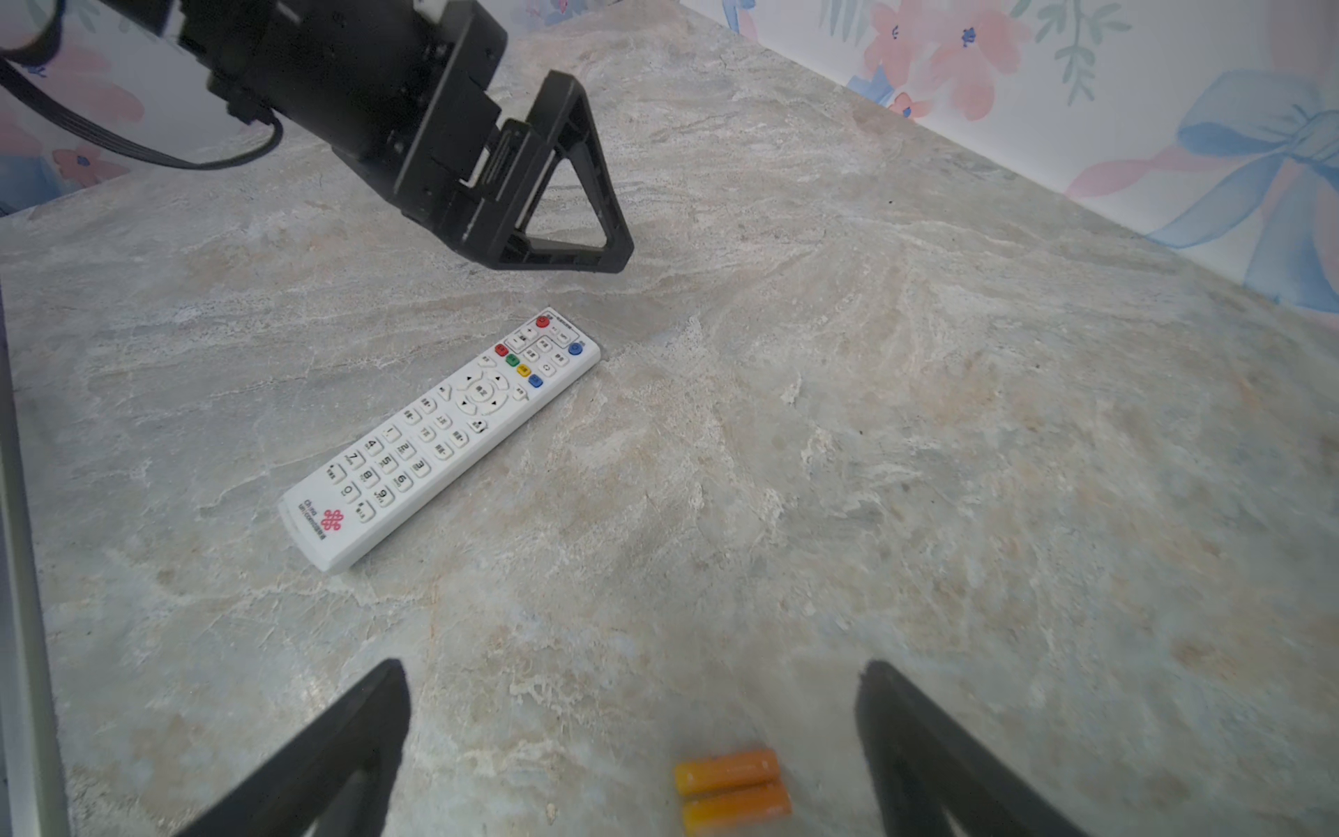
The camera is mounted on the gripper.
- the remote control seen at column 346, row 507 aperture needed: 5.1 cm
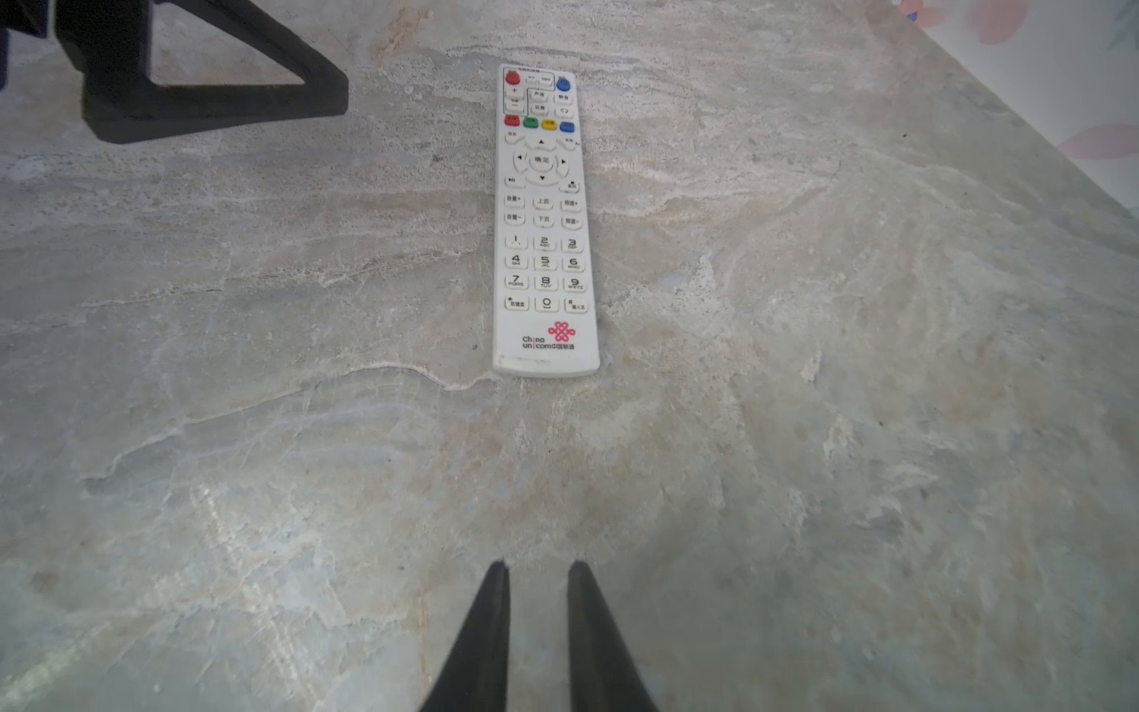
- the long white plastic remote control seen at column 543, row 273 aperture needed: 4.7 cm
